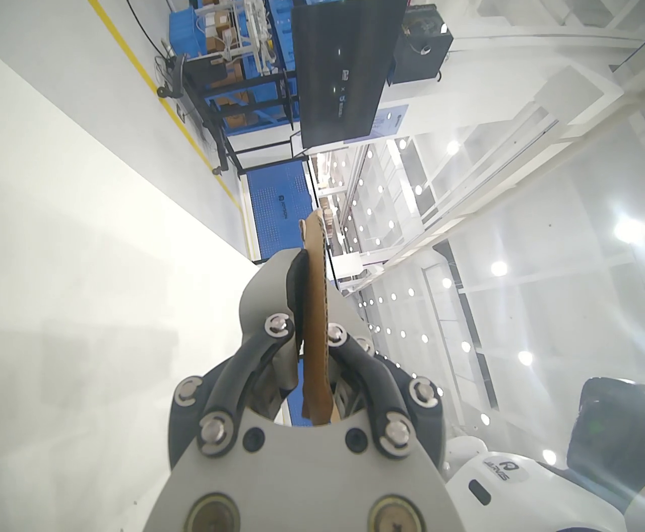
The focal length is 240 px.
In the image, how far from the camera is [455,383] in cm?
512.9

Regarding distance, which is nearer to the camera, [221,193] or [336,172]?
[221,193]

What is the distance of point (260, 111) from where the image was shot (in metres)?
2.701

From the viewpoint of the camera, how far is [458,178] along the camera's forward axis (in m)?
4.355

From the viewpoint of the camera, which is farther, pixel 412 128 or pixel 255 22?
pixel 412 128

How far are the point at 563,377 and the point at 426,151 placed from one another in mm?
4337

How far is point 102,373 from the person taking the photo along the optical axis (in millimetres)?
183

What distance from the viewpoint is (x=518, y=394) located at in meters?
3.785

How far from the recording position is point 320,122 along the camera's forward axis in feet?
8.146

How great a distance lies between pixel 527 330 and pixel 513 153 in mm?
2724

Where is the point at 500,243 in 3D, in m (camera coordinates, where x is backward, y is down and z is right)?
(-4.049, -0.468, 3.321)

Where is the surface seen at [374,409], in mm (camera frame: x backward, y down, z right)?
(-64, 37, 18)

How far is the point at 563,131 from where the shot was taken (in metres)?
2.657

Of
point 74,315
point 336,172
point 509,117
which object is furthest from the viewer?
point 336,172

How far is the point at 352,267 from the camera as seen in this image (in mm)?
5575

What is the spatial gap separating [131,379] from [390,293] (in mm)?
7374

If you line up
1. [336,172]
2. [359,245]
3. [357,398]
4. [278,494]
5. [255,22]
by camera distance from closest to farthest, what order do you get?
[278,494], [357,398], [255,22], [336,172], [359,245]

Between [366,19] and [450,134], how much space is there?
3505 millimetres

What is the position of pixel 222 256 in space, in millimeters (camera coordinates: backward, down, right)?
(-556, -32, -198)

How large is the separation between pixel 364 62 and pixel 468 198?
314.0 centimetres

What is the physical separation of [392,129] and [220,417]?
4.144 metres

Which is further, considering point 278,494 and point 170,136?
point 170,136

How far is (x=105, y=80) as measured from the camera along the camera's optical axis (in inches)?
42.76
